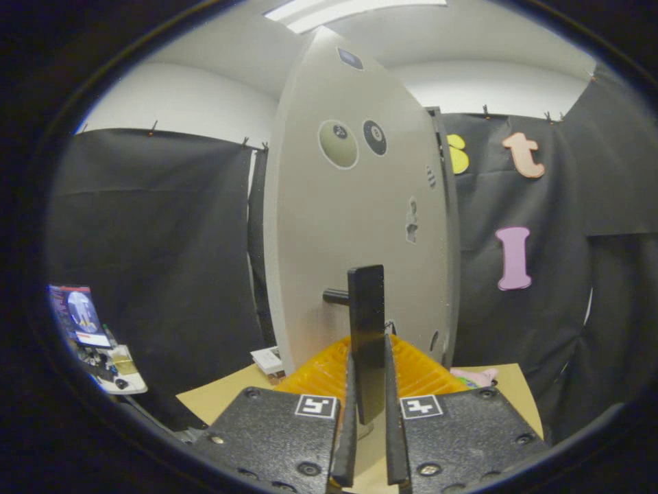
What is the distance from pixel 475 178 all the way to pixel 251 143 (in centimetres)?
118.6

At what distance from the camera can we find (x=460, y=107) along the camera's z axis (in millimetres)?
998

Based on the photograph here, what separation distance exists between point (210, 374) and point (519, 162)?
1.791 meters

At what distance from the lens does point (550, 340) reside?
500 mm

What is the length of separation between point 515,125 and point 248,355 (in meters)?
1.831

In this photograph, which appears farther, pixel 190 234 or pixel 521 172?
pixel 190 234

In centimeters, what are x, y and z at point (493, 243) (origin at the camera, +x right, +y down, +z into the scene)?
(64.9, -2.5, 72.6)

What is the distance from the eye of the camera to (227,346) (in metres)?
0.910

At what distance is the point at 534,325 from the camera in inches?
22.35

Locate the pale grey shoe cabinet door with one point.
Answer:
[348, 226]

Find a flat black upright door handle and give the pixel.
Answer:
(367, 329)

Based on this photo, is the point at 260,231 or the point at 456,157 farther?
the point at 260,231

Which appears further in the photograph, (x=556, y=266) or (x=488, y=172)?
(x=488, y=172)

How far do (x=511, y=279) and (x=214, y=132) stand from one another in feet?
6.603

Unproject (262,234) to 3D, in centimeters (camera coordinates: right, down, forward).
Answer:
(-32.9, -6.8, 106.7)

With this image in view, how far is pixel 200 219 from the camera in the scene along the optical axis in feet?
3.001

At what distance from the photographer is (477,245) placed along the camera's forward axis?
2.526ft

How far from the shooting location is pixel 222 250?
98.8 cm

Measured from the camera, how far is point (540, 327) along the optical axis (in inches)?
21.57
